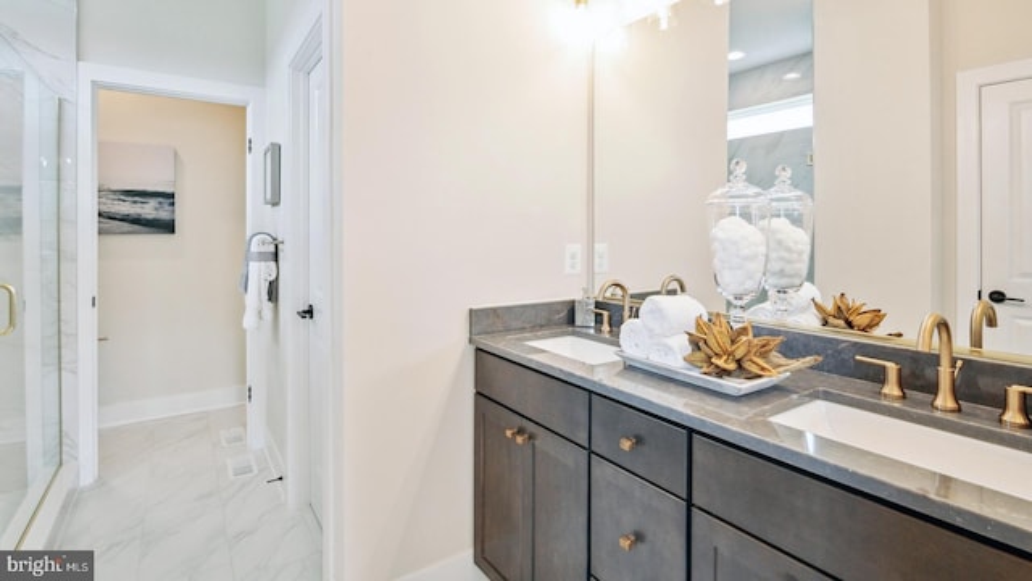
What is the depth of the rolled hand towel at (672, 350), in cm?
130.0
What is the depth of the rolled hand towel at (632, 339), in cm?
141.0
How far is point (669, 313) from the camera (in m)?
1.38
